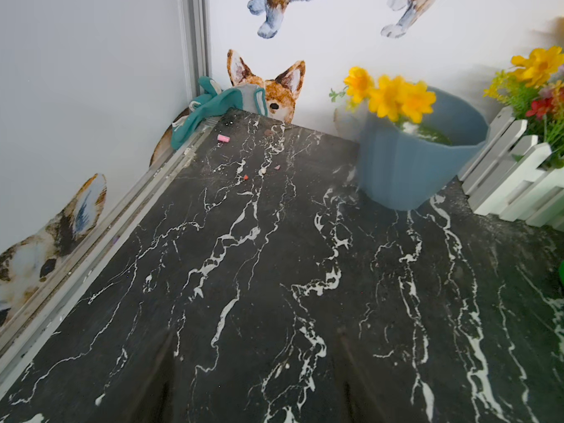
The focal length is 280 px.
Operator: Along the direction of approach, how far does the white picket planter lie ahead of the tips, in cm?
Robot: 26.5 centimetres.
Operator: Is the blue-grey pot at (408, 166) less than 20 centimetres from where the fingers end?
Robot: No.
